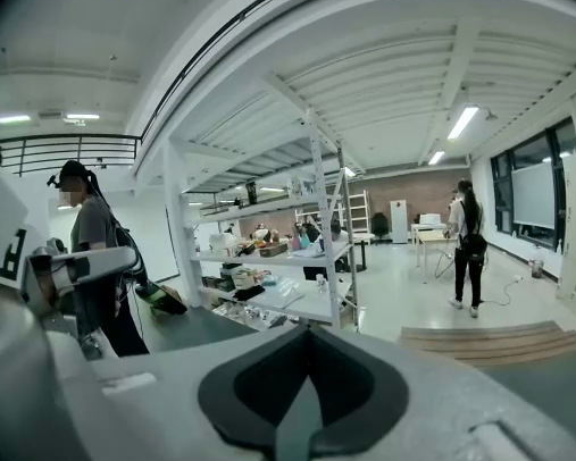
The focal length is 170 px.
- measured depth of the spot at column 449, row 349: 84.5 centimeters
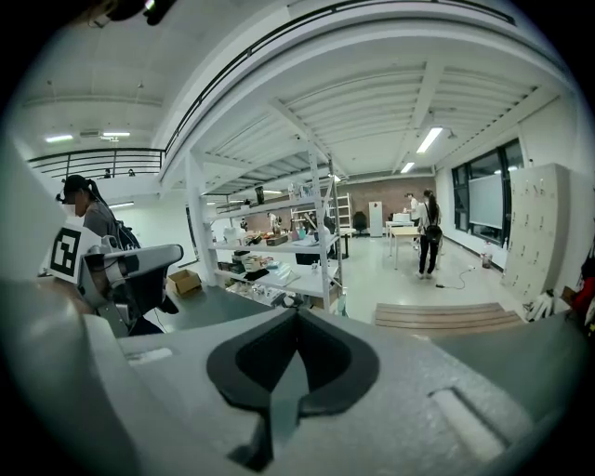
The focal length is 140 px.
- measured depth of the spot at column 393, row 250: 361.9 centimeters
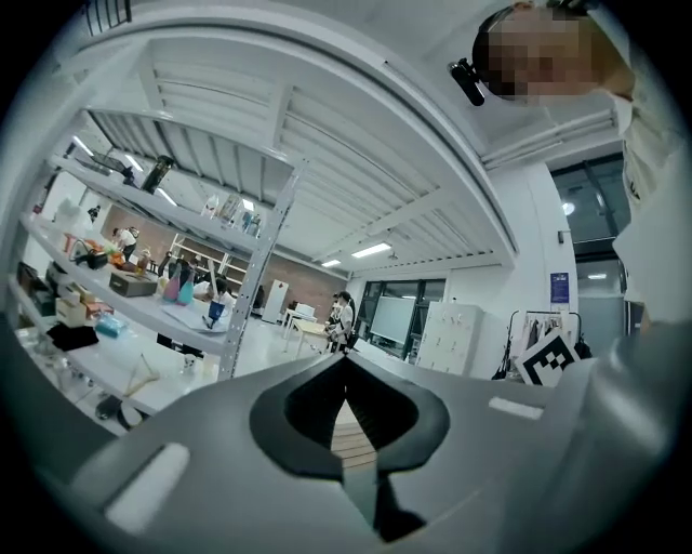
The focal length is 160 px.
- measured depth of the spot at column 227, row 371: 48.2 centimeters
